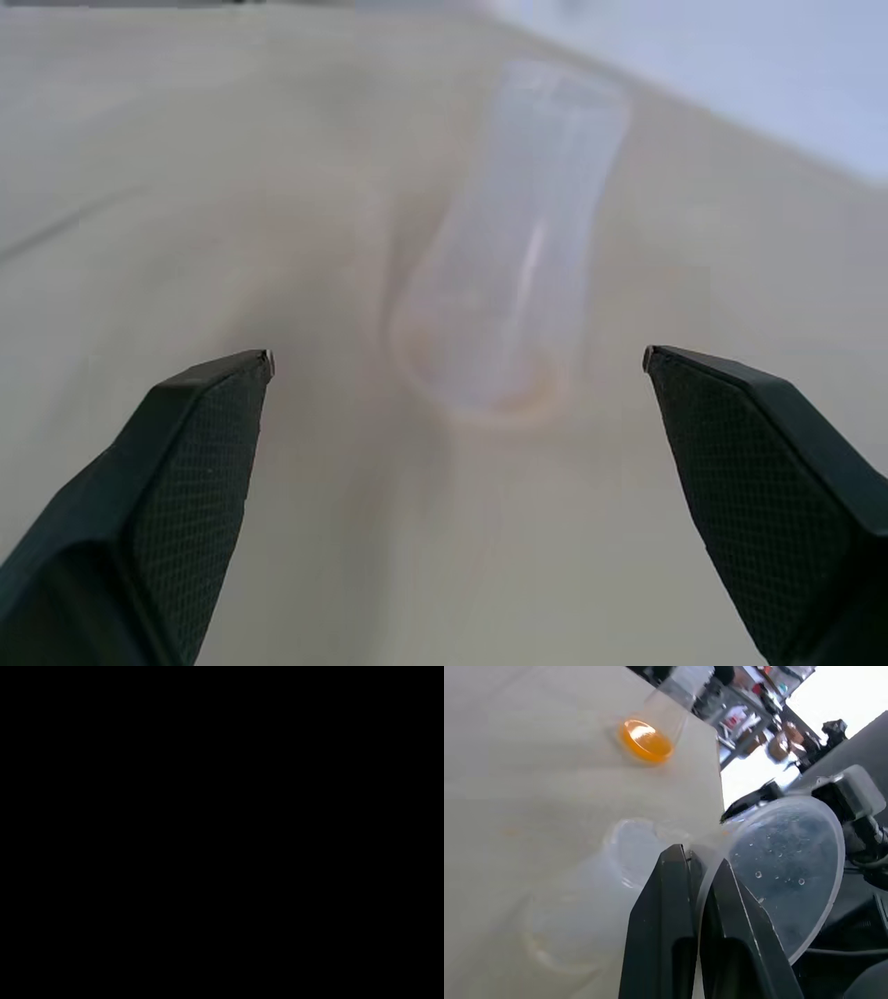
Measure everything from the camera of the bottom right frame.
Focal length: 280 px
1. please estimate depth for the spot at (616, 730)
~16.6 in
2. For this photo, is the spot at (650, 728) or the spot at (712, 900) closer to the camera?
The spot at (712, 900)
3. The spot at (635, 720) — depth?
~17.4 in
